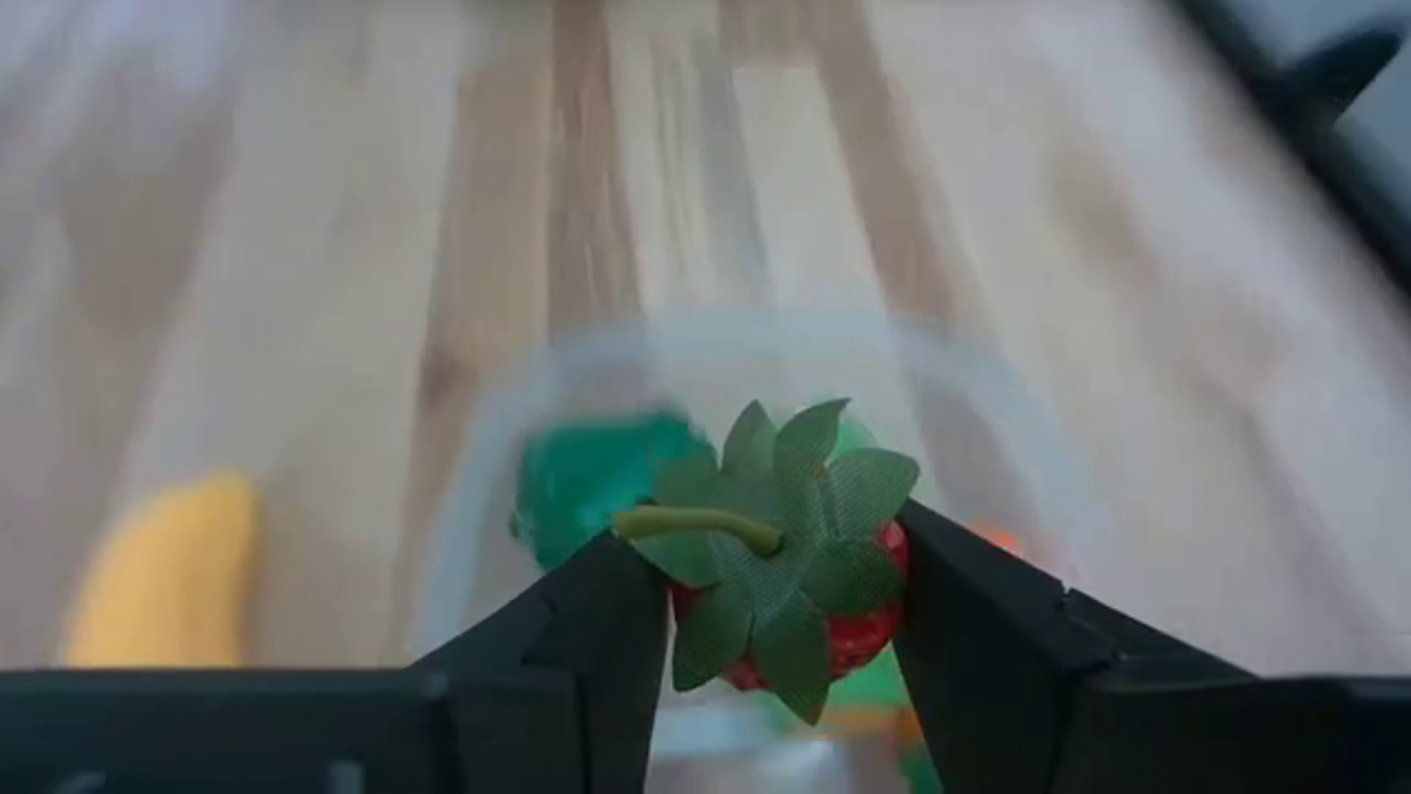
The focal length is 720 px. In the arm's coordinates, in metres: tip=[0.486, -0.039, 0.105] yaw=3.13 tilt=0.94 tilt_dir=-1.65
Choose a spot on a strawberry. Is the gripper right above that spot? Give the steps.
Strawberry: at (785, 578)
Spot straight below the gripper: (778, 524)
Error right in the picture ~ -0.004 m
Error up in the picture ~ -0.015 m
Picture right, in the arm's axes = (cos(yaw), sin(yaw)) = (cos(3.13), sin(3.13)) = (-1.000, 0.012)
Picture up, in the arm's axes = (-sin(yaw), cos(yaw)) = (-0.012, -1.000)
Move = error right * picture right + error up * picture up = -0.004 * (-1.000, 0.012) + (-0.015) * (-0.012, -1.000) = (0.004, 0.015) m
Target = tip + move = (0.486, -0.039) + (0.004, 0.015) = (0.490, -0.024) m
Length of the move = sqrt(0.004**2 + 0.015**2) = 0.016 m
Lined up (within 0.02 m)? 0.016 < 0.02, so yes
